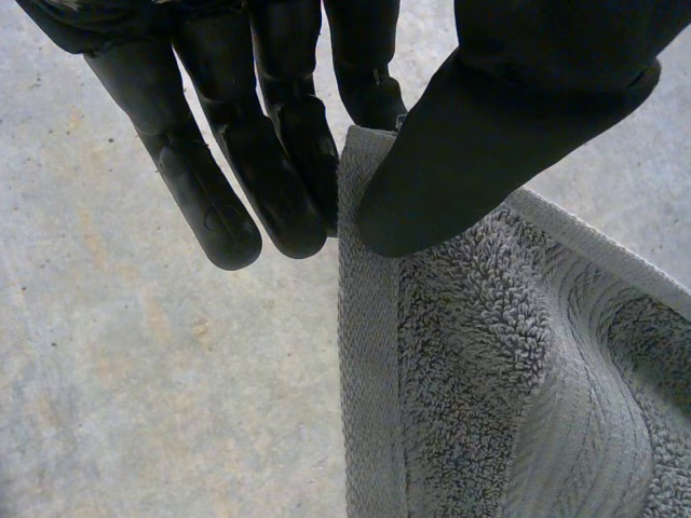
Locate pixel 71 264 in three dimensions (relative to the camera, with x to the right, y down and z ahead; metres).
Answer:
(-0.413, 0.004, 0.632)

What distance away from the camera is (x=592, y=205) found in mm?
776

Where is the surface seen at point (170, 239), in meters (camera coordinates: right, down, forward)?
(-0.278, -0.037, 0.666)

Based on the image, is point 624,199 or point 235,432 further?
point 624,199

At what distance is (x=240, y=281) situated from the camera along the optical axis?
0.679 meters

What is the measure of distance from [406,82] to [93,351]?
0.687 m

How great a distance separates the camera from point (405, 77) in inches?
30.57

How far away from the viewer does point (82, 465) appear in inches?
23.50

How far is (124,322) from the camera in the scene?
0.635 metres

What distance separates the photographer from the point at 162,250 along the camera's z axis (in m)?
0.661

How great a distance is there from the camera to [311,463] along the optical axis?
66.1cm

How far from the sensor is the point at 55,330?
2.019 ft

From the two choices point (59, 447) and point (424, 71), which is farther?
point (424, 71)

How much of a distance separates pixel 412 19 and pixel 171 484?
0.880m

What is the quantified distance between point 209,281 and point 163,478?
0.297 metres

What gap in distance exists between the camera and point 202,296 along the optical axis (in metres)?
0.664

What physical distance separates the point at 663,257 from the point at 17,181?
1109 millimetres

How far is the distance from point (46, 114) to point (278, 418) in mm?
596

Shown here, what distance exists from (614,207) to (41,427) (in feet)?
3.307

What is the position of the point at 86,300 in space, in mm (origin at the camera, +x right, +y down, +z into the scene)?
(-388, 57, 629)
